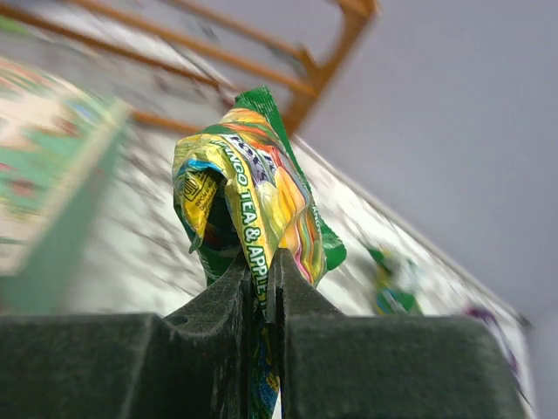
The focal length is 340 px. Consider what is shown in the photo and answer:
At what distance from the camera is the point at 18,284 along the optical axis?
0.222 metres

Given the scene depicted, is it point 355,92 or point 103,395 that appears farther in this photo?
point 355,92

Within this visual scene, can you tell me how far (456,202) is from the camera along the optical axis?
27.31 inches

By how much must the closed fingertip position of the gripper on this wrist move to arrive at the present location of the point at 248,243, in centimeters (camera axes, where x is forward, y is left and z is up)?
(-3.3, 0.4, 0.8)

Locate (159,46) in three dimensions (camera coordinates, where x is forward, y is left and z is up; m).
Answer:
(0.727, 0.260, 0.351)

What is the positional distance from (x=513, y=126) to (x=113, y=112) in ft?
2.045

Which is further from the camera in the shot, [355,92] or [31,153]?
[355,92]

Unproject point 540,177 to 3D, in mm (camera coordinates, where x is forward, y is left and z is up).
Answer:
(607, -466, 60)

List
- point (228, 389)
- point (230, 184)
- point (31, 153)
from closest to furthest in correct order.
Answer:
point (228, 389)
point (230, 184)
point (31, 153)

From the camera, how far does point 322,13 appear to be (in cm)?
62.0

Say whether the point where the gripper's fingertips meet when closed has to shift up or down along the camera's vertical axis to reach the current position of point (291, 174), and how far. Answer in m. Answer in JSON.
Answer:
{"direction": "up", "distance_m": 0.035}

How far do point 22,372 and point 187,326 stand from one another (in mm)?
40

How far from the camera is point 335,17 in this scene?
0.613 meters

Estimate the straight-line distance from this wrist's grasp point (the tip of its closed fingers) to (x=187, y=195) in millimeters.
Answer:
48

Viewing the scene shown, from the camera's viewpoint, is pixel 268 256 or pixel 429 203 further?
pixel 429 203

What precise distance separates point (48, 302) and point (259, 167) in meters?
0.265

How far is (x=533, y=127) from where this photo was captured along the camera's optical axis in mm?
574

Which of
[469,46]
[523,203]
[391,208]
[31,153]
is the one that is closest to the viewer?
[31,153]

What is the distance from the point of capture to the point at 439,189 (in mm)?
695

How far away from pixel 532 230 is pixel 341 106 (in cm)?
44.3

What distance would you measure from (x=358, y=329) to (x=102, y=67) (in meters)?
0.691

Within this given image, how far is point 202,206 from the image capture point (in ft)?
0.386

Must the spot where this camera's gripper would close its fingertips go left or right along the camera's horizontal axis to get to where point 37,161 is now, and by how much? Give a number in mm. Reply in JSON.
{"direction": "left", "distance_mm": 171}

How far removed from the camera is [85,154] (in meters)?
0.298

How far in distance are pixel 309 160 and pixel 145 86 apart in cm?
34.3

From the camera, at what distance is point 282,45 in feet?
1.982

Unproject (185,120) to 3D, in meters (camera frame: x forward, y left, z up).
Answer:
(0.608, 0.169, 0.161)
